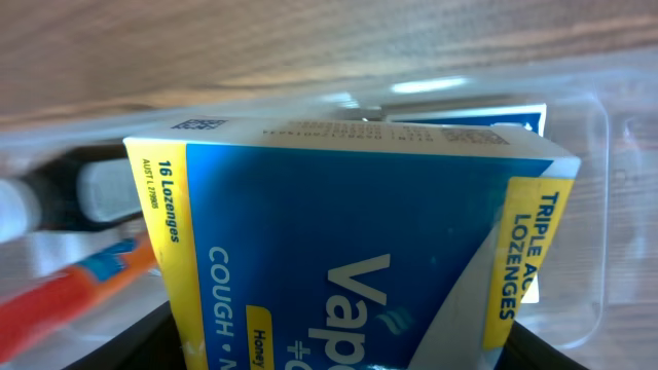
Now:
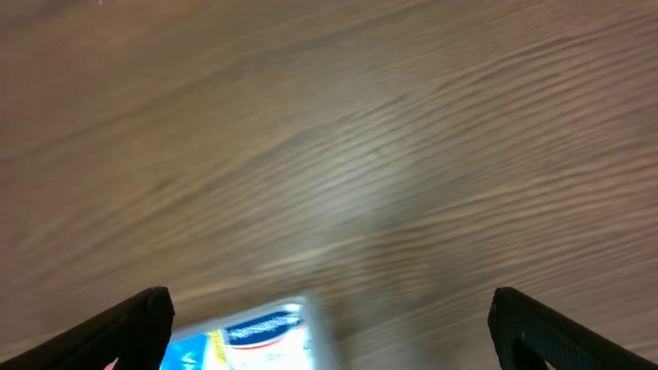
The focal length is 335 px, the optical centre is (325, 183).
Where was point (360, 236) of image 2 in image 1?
[626, 19]
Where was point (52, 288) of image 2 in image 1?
[93, 31]
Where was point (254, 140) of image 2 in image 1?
out of view
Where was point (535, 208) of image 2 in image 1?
out of view
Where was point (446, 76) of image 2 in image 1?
out of view
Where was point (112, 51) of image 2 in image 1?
out of view
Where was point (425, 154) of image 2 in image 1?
out of view
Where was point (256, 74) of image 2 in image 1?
out of view
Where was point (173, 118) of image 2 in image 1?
out of view
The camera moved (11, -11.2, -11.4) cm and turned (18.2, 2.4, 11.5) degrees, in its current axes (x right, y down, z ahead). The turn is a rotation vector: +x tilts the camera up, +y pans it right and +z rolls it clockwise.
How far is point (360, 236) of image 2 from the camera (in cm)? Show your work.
In image 1: (626, 19)
Lens distortion: small
Corrected for the turn = (626, 19) rotated by (-18.2, -2.4, -11.5) degrees = (547, 93)
Parallax in x = 547 − 360 = 187 px
Pixels from centre = 547 − 325 = 222 px
Depth = (focal length × move right − pixels from centre × move ahead) ÷ parallax = (335 × 11 − 222 × (-11.4)) ÷ 187 = (3685 − (-2530.8)) ÷ 187 = 6215.8 ÷ 187 = 33.2 cm
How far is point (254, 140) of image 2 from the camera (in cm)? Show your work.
In image 1: out of view, so can't triangulate
Estimated depth ≈ 35.4 cm
